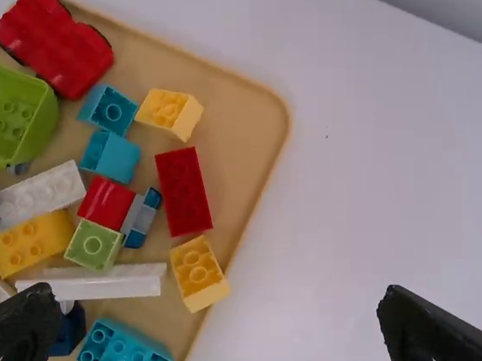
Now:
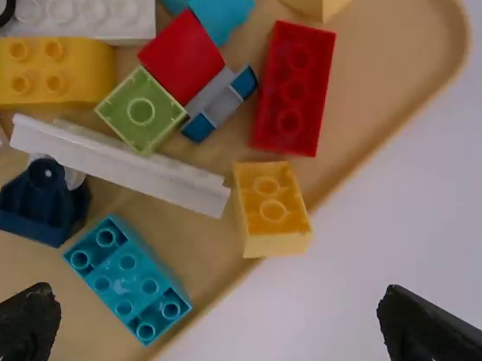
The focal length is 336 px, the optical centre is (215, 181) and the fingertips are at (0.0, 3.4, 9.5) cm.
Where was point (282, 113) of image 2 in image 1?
[182, 207]
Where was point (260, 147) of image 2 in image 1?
[177, 235]
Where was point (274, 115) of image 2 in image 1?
[177, 211]
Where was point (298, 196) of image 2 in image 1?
[212, 257]
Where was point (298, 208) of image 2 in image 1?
[214, 266]
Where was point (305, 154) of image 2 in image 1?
[206, 228]
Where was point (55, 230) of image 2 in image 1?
[63, 343]
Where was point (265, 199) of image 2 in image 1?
[192, 268]
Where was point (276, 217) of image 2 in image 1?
[201, 278]
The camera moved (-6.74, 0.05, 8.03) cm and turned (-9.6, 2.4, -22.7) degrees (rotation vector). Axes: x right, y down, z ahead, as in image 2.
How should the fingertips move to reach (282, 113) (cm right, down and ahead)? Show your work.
Same point in image 1: (182, 207)
Lens distortion: small
Corrected for the turn = (182, 207) rotated by (9.6, -2.4, 22.7) degrees = (171, 134)
Disparity in x = 171 - 282 = -111 px
Pixels from centre = 171 - 215 = -44 px
Depth = (focal length · move right - pixels from centre · move ahead) / disparity = (336 · (-6.74) - (-44) · 8.03) / (-111) = (-2264.64 - (-353.32)) / (-111) = -1911.32 / (-111) = 17.2 cm
Right of the camera = (x - centre x) · depth / focal length = (282 - 215) · 17.2 / 336 = 3.4 cm
Down from the camera = (y - centre y) · depth / focal length = (113 - 181) · 17.2 / 336 = -3.5 cm
Offset = (right, down, depth) - fingertips = (3.4, -3.5, 17.2) - (0.0, 3.4, 9.5) = (3.4, -6.9, 7.7) cm
Between the fingers? no
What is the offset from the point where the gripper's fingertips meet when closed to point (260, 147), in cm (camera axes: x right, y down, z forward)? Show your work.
Same point in image 1: (177, 235)
Lens distortion: small
Corrected for the turn = (177, 235) rotated by (9.6, -2.4, 22.7) degrees = (156, 158)
Disparity in x = 156 - 260 = -104 px
Pixels from centre = 156 - 215 = -59 px
Depth = (focal length · move right - pixels from centre · move ahead) / disparity = (336 · (-6.74) - (-59) · 8.03) / (-104) = (-2264.64 - (-473.77)) / (-104) = -1790.87 / (-104) = 17.2 cm
Right of the camera = (x - centre x) · depth / focal length = (260 - 215) · 17.2 / 336 = 2.3 cm
Down from the camera = (y - centre y) · depth / focal length = (147 - 181) · 17.2 / 336 = -1.7 cm
Offset = (right, down, depth) - fingertips = (2.3, -1.7, 17.2) - (0.0, 3.4, 9.5) = (2.3, -5.1, 7.7) cm
Between the fingers? no
